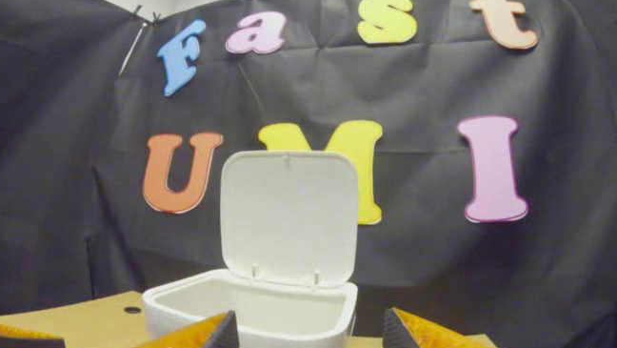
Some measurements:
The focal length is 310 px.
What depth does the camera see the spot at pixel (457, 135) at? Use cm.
69.9 centimeters.

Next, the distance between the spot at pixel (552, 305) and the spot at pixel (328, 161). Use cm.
75.1 centimeters.

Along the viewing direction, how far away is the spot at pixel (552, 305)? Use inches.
20.7 inches.

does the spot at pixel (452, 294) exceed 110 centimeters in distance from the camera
Nope.

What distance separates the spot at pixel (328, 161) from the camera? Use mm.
395 millimeters.

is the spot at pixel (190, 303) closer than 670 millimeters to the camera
Yep.

